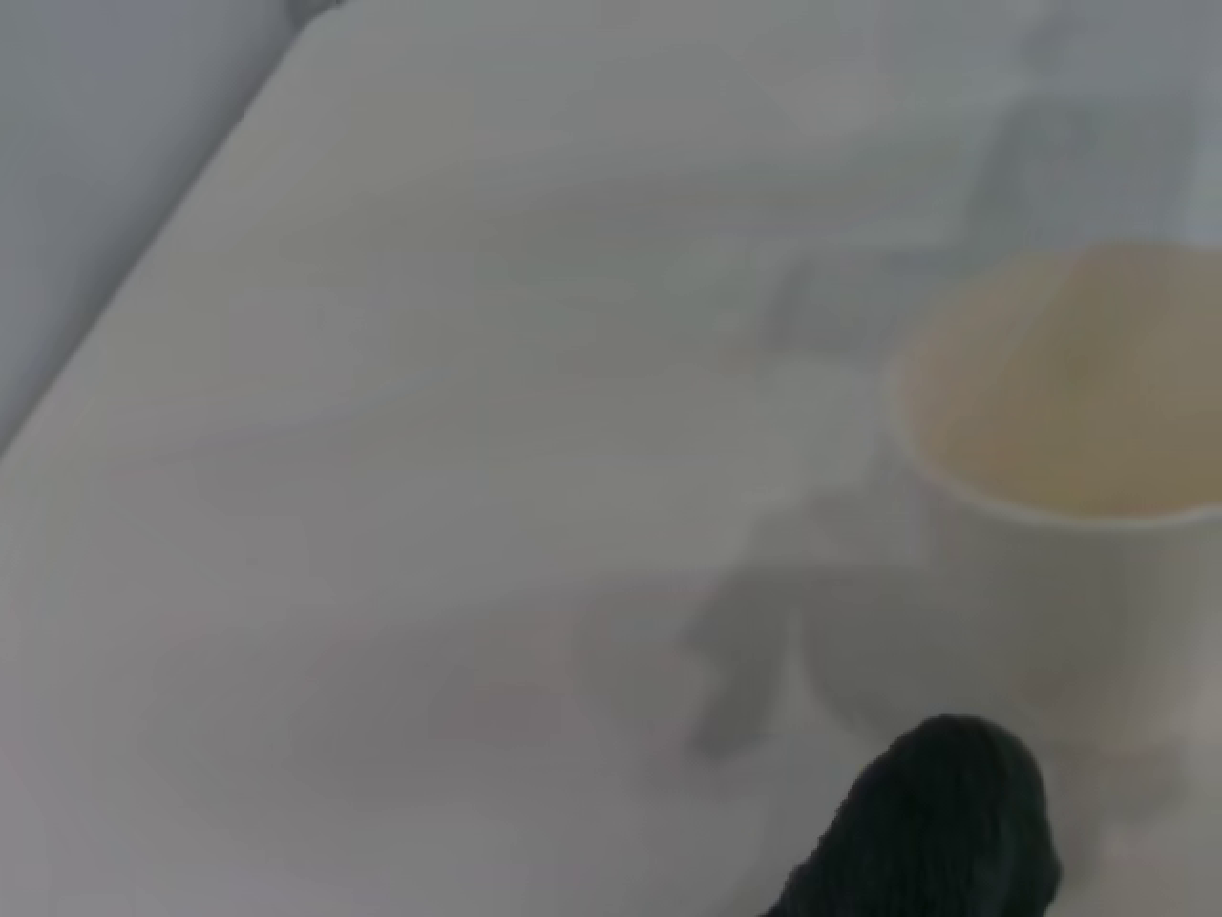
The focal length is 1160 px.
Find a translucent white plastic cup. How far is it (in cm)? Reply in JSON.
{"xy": [1054, 535], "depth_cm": 18.3}
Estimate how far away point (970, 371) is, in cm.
22.7
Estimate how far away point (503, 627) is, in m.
0.30
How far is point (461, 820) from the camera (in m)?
0.27
